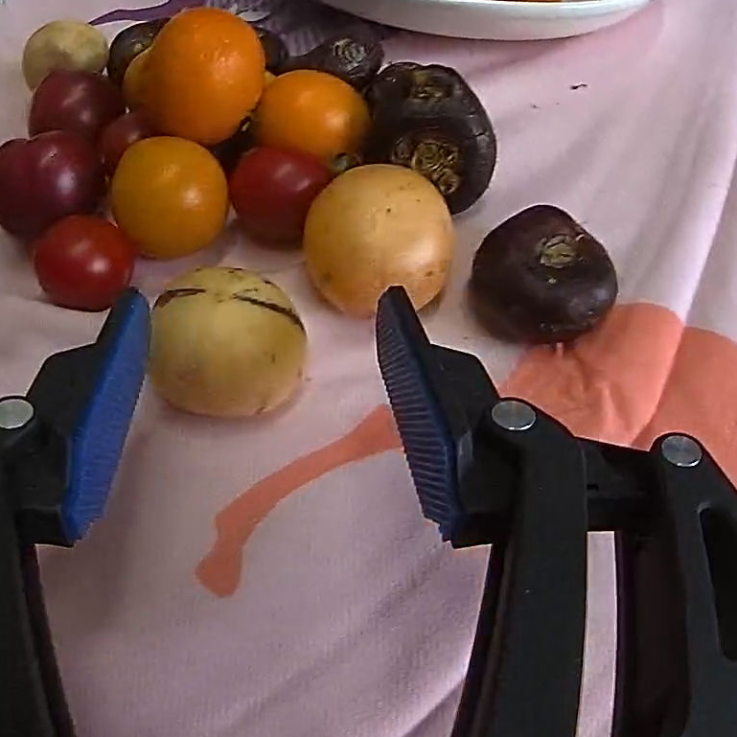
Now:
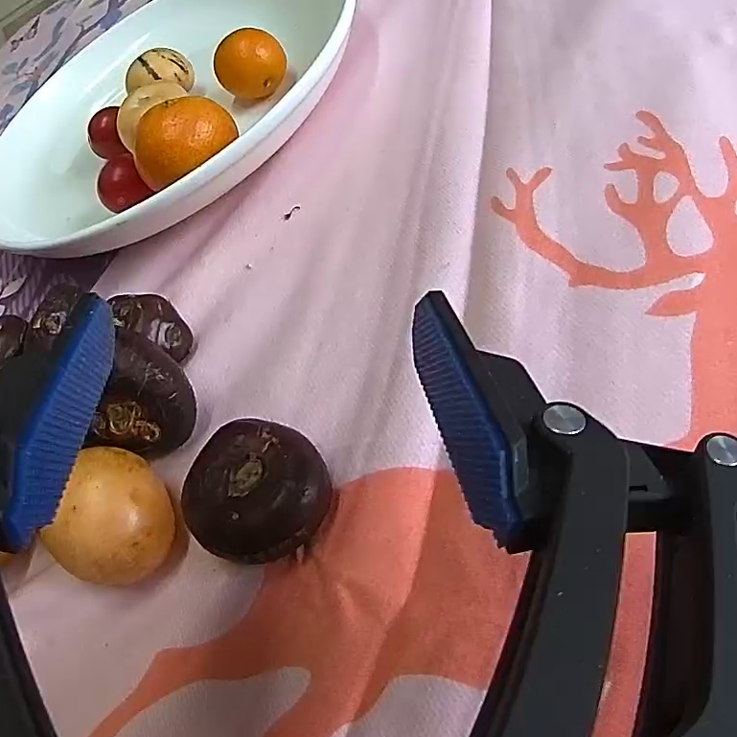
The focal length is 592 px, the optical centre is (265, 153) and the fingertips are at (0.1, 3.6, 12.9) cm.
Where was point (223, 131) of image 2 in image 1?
out of view
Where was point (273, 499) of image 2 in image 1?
[570, 285]
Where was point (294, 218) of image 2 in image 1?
[581, 92]
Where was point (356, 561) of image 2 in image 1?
[621, 369]
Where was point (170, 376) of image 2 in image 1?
[494, 143]
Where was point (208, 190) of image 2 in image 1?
[517, 26]
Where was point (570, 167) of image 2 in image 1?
out of view
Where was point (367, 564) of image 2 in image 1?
[629, 375]
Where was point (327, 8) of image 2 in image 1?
out of view
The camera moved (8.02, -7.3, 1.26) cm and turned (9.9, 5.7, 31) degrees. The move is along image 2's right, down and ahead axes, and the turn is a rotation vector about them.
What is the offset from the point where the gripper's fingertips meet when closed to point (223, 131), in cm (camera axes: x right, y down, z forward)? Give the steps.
Match in image 1: out of view, so can't triangulate
Estimated depth ~ 24.7 cm
Right of the camera = (x - centre x) * depth / focal length = (223 - 265) * 24.7 / 592 = -1.8 cm
Down from the camera = (y - centre y) * depth / focal length = (131 - 153) * 24.7 / 592 = -0.9 cm
Offset = (right, down, depth) - fingertips = (-1.8, -0.9, 24.7) - (0.1, 3.6, 12.9) = (-1.9, -4.5, 11.8) cm
If I closed now, would that point be between the fingertips? no
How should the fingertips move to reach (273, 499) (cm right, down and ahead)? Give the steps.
Match in image 1: (570, 285)
Lens distortion: too large to triangulate
Estimated depth ~ 12.8 cm
Right of the camera ~ 0.2 cm
Down from the camera ~ 8.5 cm
Offset = (right, down, depth) - fingertips = (0.2, 8.5, 12.8) - (0.1, 3.6, 12.9) = (0.1, 4.9, -0.1) cm
If I closed now, would that point be between the fingertips? no
